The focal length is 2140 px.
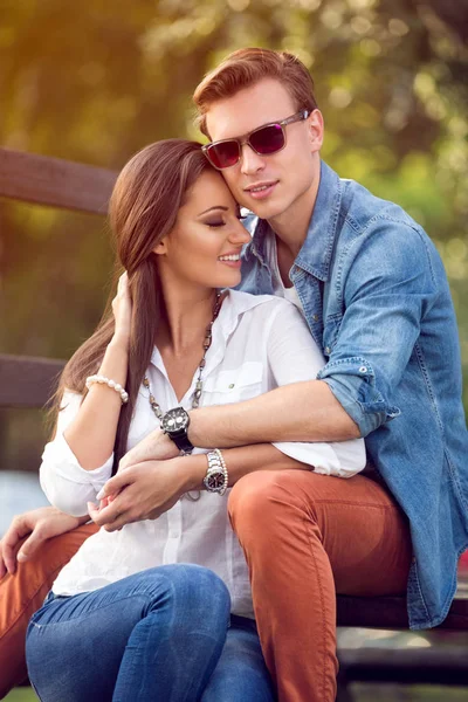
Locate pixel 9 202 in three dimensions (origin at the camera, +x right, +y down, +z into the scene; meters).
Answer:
(-2.10, -1.39, 20.11)

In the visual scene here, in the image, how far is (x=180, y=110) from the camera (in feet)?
57.2

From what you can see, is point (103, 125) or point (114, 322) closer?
point (114, 322)

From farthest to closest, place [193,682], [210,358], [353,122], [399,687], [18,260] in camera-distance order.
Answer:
[18,260]
[353,122]
[399,687]
[210,358]
[193,682]

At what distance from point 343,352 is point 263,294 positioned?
0.99 m

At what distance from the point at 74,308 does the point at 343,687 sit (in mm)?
15409

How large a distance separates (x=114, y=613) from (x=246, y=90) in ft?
5.72

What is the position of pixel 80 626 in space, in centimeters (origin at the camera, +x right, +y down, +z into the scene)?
(-33, 59, 459)

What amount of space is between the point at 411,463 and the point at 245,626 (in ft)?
1.98

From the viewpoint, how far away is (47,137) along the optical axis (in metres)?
18.1

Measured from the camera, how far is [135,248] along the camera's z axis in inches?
213

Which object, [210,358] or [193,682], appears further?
[210,358]

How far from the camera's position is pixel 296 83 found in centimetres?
582

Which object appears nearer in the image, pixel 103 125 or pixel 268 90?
pixel 268 90

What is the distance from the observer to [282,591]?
14.1 ft

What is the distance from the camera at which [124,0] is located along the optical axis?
16.7m

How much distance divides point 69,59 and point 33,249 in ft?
14.4

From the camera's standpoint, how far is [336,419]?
15.7ft

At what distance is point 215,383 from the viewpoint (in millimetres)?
5266

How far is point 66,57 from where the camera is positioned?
17062 mm

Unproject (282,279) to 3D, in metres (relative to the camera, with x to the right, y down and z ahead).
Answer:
(0.14, -0.20, 5.97)

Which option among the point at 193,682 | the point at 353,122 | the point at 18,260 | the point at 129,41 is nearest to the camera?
the point at 193,682

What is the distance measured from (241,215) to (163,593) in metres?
1.71
